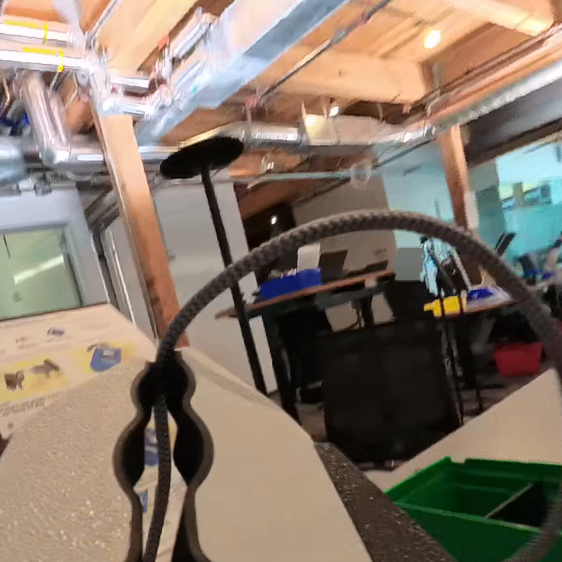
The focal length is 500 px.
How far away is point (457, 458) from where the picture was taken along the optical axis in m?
1.245

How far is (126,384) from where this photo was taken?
0.342ft

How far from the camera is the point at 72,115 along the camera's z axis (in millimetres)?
3784

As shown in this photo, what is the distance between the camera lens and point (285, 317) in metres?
3.498

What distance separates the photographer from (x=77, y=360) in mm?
680
